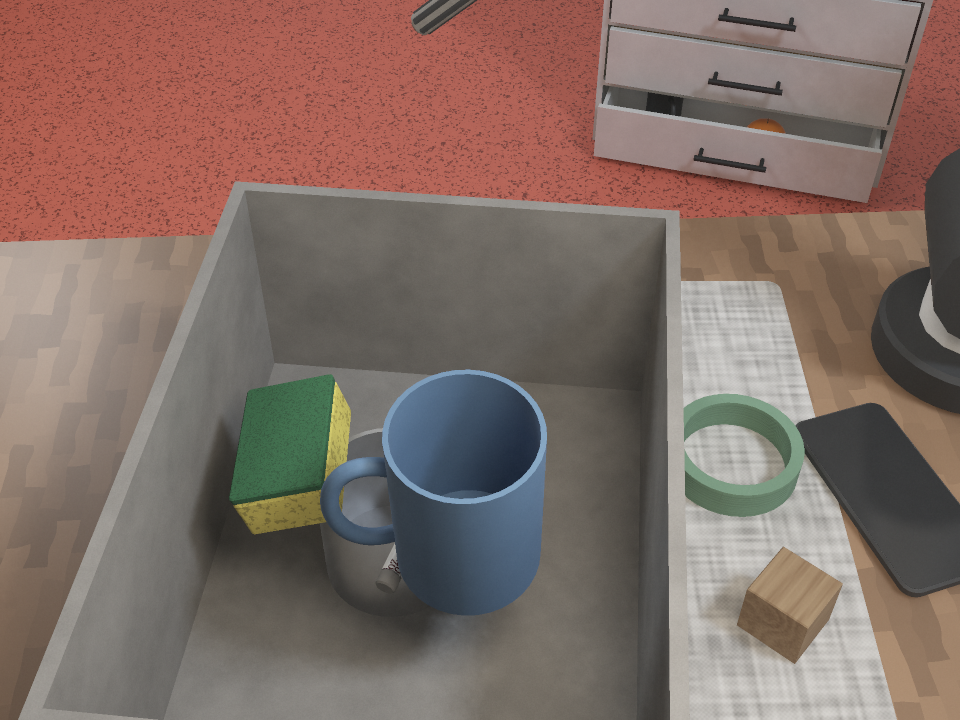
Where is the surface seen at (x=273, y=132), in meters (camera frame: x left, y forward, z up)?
(0.416, 2.414, 0.458)

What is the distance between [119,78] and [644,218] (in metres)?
2.029

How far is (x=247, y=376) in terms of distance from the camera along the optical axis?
2.792 feet

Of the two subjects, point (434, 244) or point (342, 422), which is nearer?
point (342, 422)

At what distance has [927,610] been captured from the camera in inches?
30.60

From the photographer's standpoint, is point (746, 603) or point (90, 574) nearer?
point (90, 574)

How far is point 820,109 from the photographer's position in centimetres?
219.7

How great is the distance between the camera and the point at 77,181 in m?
2.299

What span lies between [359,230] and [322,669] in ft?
0.958

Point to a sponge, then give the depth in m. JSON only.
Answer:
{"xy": [289, 452], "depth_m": 0.712}

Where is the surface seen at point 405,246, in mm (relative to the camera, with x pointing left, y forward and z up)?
(52, 829, 78)

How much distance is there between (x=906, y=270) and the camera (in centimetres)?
101.0

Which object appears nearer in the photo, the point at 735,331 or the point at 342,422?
the point at 342,422

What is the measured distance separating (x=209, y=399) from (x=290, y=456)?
86 mm

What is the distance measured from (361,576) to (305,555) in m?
0.074

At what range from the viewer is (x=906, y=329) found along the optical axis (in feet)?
2.985

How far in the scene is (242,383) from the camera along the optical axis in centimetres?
83.9

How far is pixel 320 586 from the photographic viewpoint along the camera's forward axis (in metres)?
0.785
